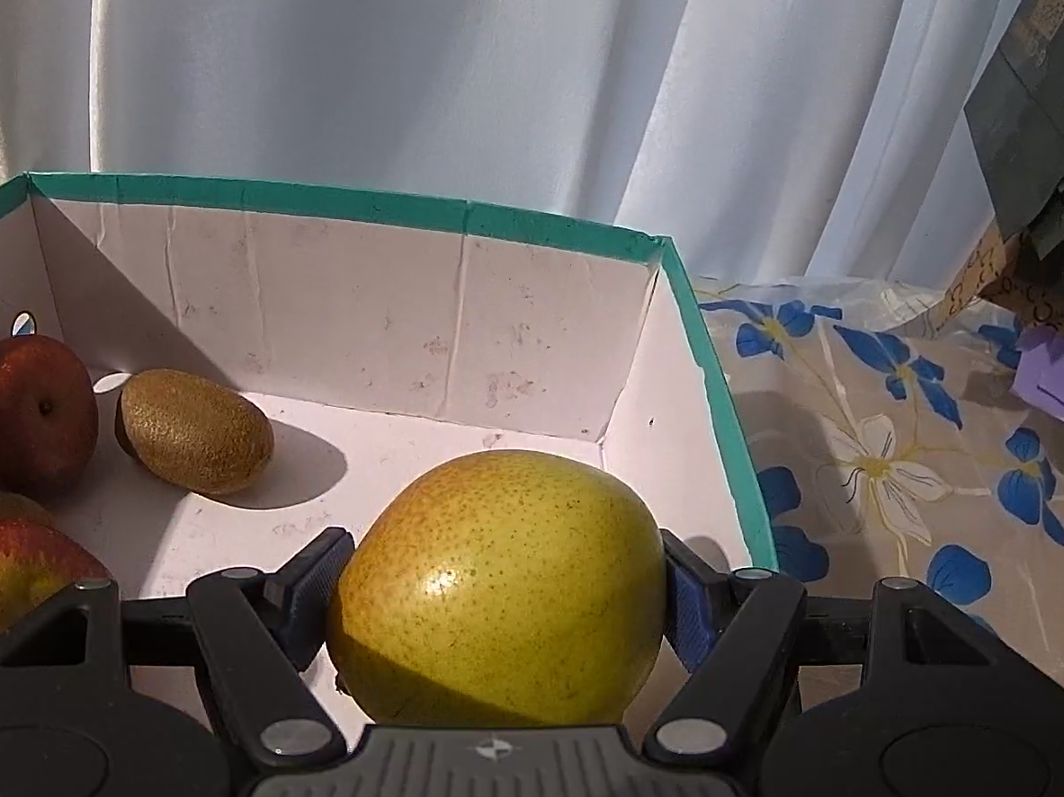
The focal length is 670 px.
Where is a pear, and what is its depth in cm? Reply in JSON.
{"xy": [504, 597], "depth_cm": 9.5}
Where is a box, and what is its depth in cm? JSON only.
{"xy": [398, 332], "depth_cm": 27.8}
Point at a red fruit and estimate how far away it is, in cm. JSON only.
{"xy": [24, 418], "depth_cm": 20.5}
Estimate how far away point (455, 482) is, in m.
0.11
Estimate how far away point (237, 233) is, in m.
0.25
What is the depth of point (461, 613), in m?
0.10
